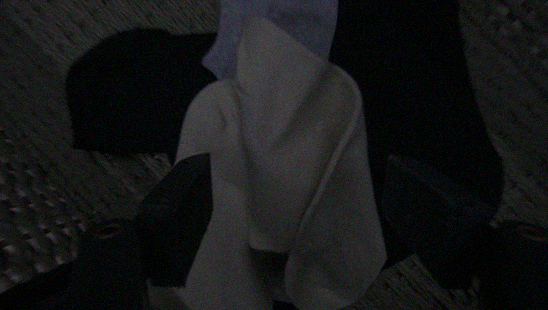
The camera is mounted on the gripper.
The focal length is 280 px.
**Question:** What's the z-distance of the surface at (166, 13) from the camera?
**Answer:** 17.5 centimeters.

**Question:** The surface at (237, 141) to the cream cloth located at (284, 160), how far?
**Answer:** 2.2 centimeters.

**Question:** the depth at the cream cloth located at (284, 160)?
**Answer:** 11.3 centimeters.

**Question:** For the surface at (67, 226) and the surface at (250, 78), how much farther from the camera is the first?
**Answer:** 4.9 centimeters.

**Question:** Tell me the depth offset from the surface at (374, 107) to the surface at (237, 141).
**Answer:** -3.6 centimeters.

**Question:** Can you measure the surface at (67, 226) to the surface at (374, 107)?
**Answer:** 18.4 centimeters.

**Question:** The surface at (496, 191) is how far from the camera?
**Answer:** 15.4 centimeters.

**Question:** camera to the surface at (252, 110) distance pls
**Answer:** 11.0 centimeters.

